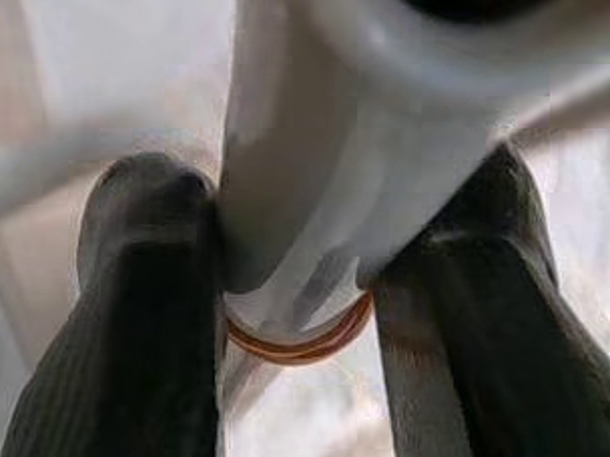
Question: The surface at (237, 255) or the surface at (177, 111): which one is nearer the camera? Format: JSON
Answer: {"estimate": "surface at (237, 255)"}

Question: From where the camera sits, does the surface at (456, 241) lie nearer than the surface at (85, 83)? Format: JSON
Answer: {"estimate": true}

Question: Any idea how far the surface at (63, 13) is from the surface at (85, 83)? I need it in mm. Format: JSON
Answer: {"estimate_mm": 76}

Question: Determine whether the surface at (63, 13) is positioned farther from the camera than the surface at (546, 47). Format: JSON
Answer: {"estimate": true}

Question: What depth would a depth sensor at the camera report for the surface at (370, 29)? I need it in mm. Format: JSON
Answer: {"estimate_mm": 82}

